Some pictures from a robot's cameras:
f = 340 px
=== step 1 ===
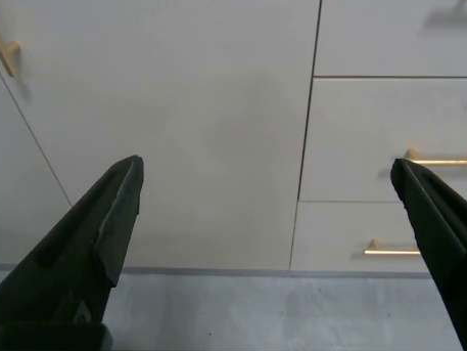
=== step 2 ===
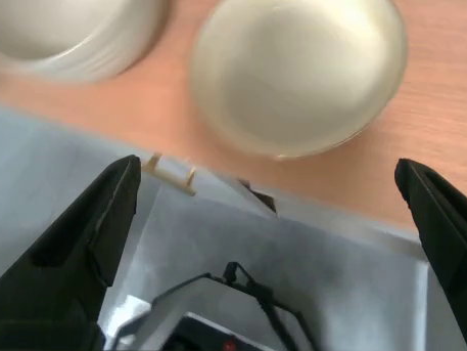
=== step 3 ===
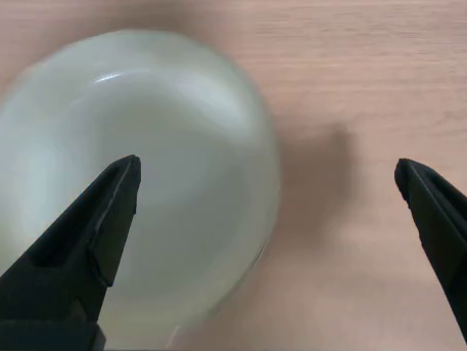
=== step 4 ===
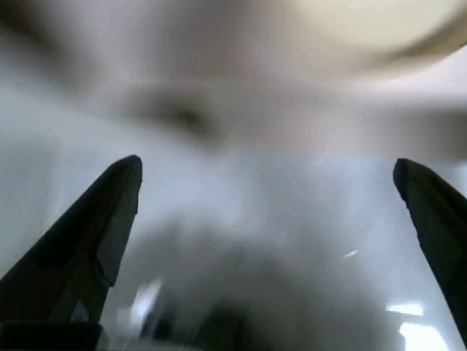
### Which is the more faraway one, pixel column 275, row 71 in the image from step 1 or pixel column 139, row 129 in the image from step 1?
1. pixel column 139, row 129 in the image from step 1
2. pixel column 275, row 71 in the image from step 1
1

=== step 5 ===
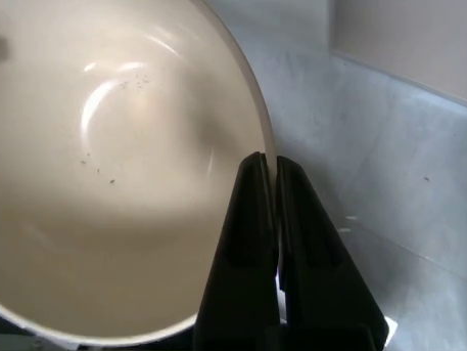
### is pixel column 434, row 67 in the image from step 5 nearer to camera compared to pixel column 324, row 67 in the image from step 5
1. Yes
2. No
1

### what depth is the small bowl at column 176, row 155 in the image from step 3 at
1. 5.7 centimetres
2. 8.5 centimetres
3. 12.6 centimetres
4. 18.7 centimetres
4

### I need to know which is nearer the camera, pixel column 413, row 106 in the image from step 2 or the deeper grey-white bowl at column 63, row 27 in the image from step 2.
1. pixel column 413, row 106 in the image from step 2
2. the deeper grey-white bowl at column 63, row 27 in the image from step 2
1

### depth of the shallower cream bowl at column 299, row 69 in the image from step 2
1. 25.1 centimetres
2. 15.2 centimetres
1

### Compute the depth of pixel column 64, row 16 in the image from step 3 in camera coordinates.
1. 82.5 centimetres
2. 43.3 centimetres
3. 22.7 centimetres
3

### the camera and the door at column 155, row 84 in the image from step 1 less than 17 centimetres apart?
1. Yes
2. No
2

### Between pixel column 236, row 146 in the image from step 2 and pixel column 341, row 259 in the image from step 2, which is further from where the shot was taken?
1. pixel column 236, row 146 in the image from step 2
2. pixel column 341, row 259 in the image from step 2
2

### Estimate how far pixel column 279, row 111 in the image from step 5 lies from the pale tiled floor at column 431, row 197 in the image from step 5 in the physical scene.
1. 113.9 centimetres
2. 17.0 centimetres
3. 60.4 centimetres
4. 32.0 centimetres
4

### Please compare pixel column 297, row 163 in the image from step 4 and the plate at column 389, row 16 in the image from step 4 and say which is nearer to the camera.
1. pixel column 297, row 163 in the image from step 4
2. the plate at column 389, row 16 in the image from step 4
2

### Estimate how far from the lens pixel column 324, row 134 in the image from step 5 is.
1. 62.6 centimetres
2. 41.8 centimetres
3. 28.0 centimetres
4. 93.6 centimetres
1

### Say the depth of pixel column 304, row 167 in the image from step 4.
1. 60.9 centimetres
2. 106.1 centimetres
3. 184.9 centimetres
1

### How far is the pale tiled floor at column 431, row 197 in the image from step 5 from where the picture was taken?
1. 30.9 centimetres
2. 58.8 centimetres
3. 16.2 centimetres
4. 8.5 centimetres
2

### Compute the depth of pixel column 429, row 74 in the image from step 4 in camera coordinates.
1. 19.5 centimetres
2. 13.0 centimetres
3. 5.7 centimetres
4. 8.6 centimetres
1

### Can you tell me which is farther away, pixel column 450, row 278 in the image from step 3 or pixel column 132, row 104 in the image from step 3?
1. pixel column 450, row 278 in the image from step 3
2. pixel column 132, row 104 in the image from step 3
2

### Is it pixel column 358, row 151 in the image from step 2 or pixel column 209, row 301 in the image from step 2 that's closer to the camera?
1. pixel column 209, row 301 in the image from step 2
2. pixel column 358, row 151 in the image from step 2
2

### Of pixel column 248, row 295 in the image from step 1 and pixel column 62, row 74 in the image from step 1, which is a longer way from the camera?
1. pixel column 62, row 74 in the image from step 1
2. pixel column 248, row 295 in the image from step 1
2

